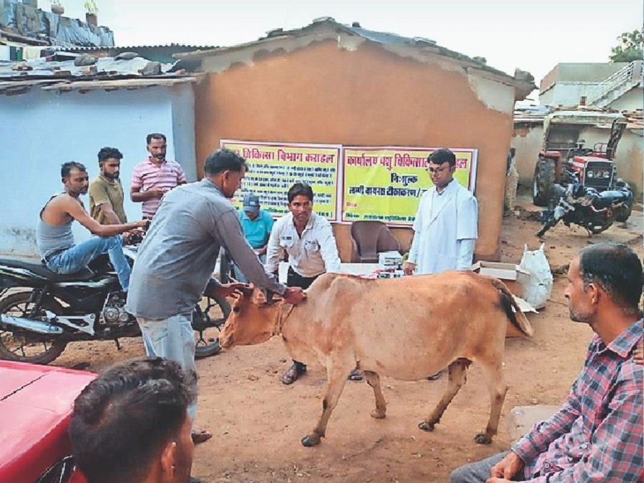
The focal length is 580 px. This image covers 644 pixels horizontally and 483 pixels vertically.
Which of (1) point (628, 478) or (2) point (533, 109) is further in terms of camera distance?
(2) point (533, 109)

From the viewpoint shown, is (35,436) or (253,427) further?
(253,427)

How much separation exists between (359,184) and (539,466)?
20.9 ft

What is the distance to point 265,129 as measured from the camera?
8766 millimetres

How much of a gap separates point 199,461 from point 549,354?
3932 mm

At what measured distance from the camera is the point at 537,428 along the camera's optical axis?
8.51 ft

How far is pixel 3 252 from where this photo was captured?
9852 mm

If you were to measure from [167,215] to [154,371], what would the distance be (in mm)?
2011

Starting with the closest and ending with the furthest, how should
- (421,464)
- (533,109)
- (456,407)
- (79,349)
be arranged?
(421,464), (456,407), (79,349), (533,109)

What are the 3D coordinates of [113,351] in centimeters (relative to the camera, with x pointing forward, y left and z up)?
(618, 222, -117)

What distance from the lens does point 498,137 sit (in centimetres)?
804

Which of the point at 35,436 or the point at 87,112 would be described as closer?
the point at 35,436

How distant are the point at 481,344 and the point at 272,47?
583 centimetres

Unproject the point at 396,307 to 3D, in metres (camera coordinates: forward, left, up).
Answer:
(4.24, -0.55, -0.48)

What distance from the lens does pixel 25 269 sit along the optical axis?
17.7 feet

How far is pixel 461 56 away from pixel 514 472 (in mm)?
6488

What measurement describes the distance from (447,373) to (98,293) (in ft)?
11.4

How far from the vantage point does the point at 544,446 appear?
2547mm

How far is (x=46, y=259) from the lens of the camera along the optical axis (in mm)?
5367

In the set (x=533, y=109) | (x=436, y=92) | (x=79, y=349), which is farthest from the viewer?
(x=533, y=109)

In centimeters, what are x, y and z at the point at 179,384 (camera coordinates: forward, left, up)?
(174, 43, -43)

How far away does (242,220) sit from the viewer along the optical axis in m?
6.82

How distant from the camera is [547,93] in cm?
3294
